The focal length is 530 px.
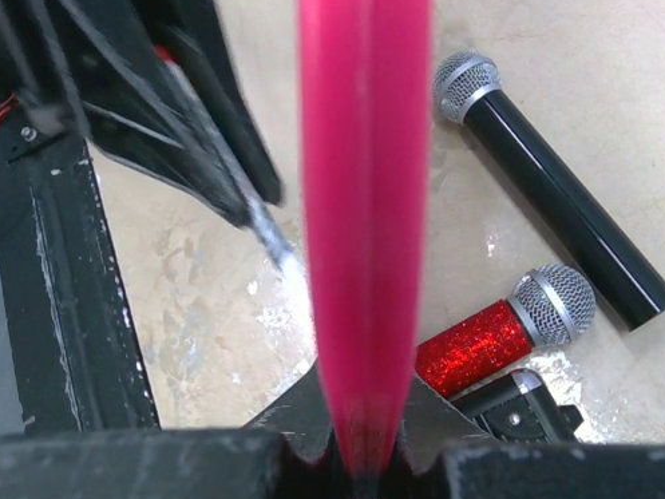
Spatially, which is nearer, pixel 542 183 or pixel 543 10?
pixel 542 183

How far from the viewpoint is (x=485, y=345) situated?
317 mm

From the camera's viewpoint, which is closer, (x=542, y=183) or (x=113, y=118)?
(x=113, y=118)

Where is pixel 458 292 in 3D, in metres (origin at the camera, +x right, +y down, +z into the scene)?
(0.089, 0.030, 0.367)

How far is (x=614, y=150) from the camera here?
1.197 feet

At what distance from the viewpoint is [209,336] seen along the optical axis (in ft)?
1.373

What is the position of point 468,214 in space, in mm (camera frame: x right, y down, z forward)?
(100, -25, 383)

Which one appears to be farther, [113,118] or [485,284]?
[485,284]

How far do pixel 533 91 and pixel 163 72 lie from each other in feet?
1.001

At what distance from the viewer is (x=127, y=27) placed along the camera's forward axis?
0.594ft

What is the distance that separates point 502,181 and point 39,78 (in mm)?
293

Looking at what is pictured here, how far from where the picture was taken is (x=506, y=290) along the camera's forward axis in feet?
1.169

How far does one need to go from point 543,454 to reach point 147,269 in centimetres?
45.6

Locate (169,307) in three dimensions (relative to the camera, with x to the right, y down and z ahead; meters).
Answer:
(-0.133, 0.048, 0.439)

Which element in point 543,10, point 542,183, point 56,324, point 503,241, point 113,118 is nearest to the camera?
point 113,118

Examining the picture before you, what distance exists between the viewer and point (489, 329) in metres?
0.319

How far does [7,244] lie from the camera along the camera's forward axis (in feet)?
1.671

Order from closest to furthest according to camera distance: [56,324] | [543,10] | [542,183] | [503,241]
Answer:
1. [542,183]
2. [503,241]
3. [543,10]
4. [56,324]

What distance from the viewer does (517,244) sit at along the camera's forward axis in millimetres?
365

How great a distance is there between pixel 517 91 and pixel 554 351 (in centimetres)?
20.2

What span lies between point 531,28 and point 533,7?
0.021 metres

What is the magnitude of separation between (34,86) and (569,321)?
28.6cm

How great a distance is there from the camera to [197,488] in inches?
1.34
